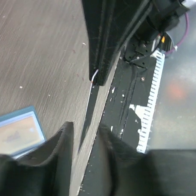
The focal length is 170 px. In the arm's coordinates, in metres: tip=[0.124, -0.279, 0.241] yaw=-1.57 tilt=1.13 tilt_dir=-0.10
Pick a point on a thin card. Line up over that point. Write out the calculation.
Thin card: at (87, 113)
Going straight down, the gripper lands at: (63, 137)
Offset right in the image ~ 0.054 m
Offset up in the image ~ 0.053 m
Image right, in the arm's axes = (cos(yaw), sin(yaw)) = (cos(-1.57), sin(-1.57)) = (0.001, -1.000)
Image up, in the arm's axes = (-sin(yaw), cos(yaw)) = (1.000, 0.001)
Move = offset right * image right + offset up * image up = 0.054 * (0.001, -1.000) + 0.053 * (1.000, 0.001) = (0.053, -0.054) m
New position = tip + move = (0.124, -0.279) + (0.053, -0.054) = (0.177, -0.333) m
Length of the move = sqrt(0.053**2 + (-0.054)**2) = 0.076 m
Lined up before the move (within 0.02 m)? 0.076 >= 0.02, so no
